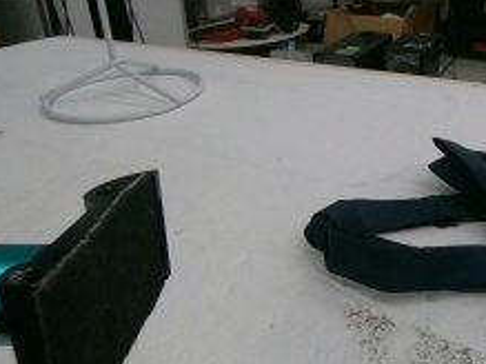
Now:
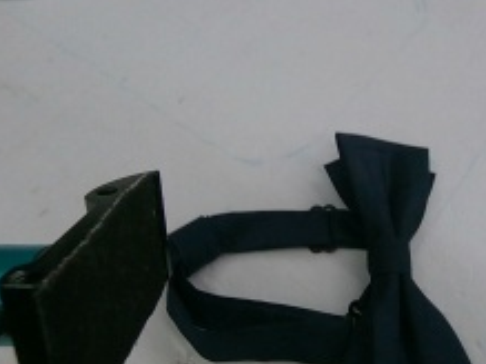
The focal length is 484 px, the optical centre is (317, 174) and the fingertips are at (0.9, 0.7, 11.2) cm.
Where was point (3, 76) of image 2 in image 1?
[115, 161]
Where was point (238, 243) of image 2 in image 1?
[373, 224]
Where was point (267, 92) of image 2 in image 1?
[351, 148]
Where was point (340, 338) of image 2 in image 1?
out of view
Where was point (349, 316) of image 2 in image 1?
out of view
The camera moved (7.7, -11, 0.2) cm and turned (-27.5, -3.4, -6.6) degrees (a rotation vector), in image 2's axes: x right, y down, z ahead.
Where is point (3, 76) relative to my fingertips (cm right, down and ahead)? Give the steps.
Match in image 1: (115, 161)
Lens distortion: small
With the camera's turn undone = (115, 161) rotated by (27.5, 3.4, 6.6) degrees = (138, -117)
Disparity in y = -117 - 76 = -193 px
Pixels from centre = -117 - 174 = -291 px
Depth = (focal length * move down - pixels from centre * move ahead) / disparity = (484 * (-11) - (-291) * 0.2) / (-193) = (-5324 - (-58.2)) / (-193) = -5265.8 / (-193) = 27.3 cm
Right of the camera: about -17.9 cm
Down from the camera: about -5.6 cm
Offset = (right, down, depth) - fingertips = (-17.9, -5.6, 27.3) - (0.9, 0.7, 11.2) = (-18.8, -6.3, 16.1) cm
If I closed now, would that point be between the fingertips? no
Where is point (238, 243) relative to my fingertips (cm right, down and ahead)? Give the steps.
Match in image 1: (373, 224)
Lens distortion: small
With the camera's turn undone = (373, 224) rotated by (27.5, 3.4, 6.6) degrees = (415, -9)
Disparity in y = -9 - 243 = -252 px
Pixels from centre = -9 - 174 = -183 px
Depth = (focal length * move down - pixels from centre * move ahead) / disparity = (484 * (-11) - (-183) * 0.2) / (-252) = (-5324 - (-36.6)) / (-252) = -5287.4 / (-252) = 21.0 cm
Right of the camera = (x - centre x) * depth / focal length = (238 - 317) * 21.0 / 484 = -3.4 cm
Down from the camera = (y - centre y) * depth / focal length = (243 - 174) * 21.0 / 484 = 3.0 cm
Offset = (right, down, depth) - fingertips = (-3.4, 3.0, 21.0) - (0.9, 0.7, 11.2) = (-4.3, 2.3, 9.8) cm
If I closed now, would that point be between the fingertips? no
